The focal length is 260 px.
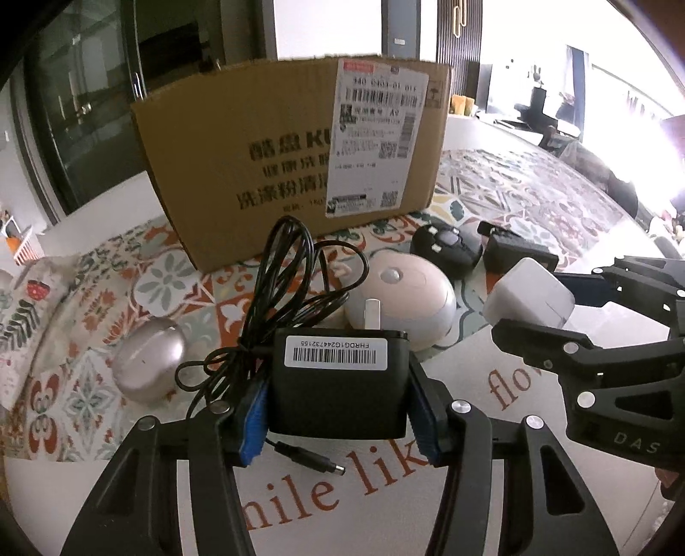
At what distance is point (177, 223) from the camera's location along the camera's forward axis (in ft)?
0.519

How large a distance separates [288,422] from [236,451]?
0.029m

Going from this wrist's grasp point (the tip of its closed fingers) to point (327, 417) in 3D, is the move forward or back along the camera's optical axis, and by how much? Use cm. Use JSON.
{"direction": "back", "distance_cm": 4.3}

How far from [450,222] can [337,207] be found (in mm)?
120

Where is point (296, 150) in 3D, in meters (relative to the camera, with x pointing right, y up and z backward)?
(-0.029, 0.094, -0.157)

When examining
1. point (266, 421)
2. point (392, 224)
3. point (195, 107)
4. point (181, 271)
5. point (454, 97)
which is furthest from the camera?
point (454, 97)

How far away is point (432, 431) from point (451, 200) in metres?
0.274

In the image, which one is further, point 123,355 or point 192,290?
point 192,290

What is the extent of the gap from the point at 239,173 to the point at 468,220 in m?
0.224

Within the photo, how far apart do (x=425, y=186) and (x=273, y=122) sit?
154mm

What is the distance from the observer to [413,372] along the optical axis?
0.096 metres

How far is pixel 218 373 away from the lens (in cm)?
11.1

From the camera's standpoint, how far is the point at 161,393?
0.129 meters

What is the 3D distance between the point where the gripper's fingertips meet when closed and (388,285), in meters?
0.050

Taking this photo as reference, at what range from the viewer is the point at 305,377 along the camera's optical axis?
0.091 meters

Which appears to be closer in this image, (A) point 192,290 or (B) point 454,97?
(A) point 192,290

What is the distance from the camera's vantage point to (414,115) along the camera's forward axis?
165mm

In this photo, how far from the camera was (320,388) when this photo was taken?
9.0 centimetres

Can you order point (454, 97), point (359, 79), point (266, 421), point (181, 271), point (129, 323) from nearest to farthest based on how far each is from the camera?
point (266, 421) → point (359, 79) → point (129, 323) → point (181, 271) → point (454, 97)

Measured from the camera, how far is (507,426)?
6.6 cm

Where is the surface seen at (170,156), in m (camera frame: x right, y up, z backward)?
(-0.105, 0.083, -0.123)

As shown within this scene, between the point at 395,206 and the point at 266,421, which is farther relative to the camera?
the point at 395,206

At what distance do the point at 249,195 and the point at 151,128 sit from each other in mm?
86

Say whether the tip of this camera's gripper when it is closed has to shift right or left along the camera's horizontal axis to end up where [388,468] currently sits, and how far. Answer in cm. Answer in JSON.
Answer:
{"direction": "right", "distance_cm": 2.6}

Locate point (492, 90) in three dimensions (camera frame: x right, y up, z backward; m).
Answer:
(1.853, 2.429, -2.084)

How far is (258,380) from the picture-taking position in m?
0.091

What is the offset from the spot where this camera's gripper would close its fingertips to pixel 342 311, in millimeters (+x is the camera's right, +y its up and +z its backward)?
(2, 21, -41)
